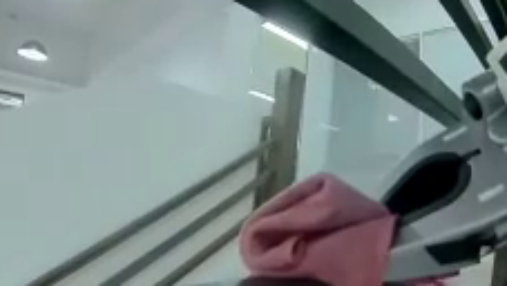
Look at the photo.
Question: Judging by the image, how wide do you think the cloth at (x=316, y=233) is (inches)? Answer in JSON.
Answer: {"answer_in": 2.3}

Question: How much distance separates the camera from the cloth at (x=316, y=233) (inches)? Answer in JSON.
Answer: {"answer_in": 7.3}

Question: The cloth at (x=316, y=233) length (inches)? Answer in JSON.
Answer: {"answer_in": 3.3}

